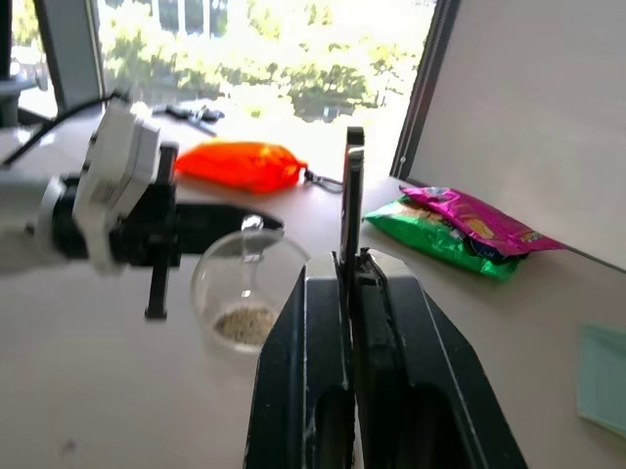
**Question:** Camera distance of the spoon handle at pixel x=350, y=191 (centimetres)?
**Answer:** 7.8 centimetres.

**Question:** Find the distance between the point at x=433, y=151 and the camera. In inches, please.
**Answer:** 30.2 inches.

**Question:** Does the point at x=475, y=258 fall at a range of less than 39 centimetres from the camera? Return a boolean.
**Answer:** False

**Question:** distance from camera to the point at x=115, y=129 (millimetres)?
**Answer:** 212 millimetres.

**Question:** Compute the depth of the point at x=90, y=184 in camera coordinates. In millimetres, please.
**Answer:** 216 millimetres.

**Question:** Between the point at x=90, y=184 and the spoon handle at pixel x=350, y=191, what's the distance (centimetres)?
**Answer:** 19.3 centimetres.

